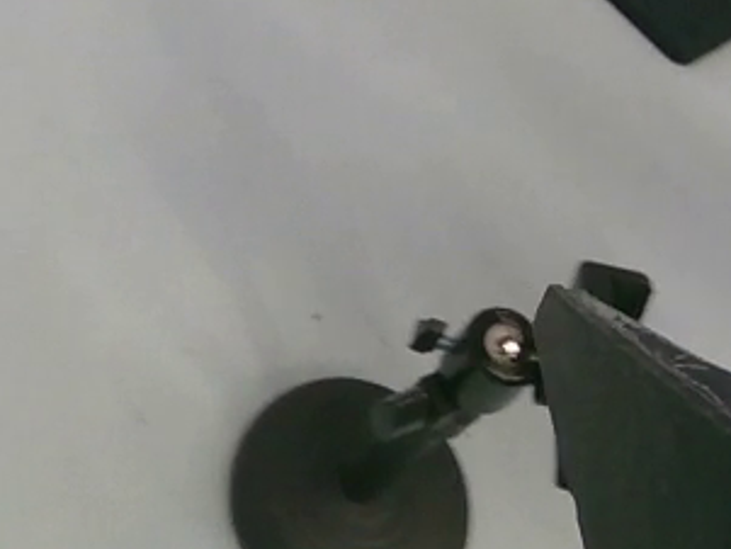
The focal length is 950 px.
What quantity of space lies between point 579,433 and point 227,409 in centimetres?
33.8

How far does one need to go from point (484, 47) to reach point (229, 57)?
0.174 meters

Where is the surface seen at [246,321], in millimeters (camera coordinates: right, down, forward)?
(-61, 23, 481)

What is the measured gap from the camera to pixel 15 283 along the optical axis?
45.3 cm

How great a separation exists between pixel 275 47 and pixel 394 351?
20.6 cm

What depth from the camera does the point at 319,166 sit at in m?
0.540

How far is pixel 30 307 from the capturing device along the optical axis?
45.0 cm

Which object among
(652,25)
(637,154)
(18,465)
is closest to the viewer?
(18,465)

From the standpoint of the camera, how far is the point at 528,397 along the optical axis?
0.509 meters

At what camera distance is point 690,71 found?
2.203 ft

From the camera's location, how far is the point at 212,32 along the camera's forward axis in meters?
0.565

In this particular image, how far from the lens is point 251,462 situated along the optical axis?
1.431 feet

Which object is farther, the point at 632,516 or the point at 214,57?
the point at 214,57

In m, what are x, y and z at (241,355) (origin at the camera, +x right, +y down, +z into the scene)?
(-0.062, 0.040, 0.472)

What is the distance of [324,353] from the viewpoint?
19.11 inches

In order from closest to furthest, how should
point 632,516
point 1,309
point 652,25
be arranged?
point 632,516
point 1,309
point 652,25

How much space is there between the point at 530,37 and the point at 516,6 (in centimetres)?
2.9

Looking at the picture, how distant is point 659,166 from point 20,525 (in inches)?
17.03

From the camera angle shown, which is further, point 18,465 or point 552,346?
point 18,465

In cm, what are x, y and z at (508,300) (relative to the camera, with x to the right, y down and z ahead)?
(7.7, 1.3, 53.5)

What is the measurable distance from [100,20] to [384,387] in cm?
27.4

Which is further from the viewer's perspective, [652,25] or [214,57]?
[652,25]

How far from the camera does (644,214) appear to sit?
593 mm
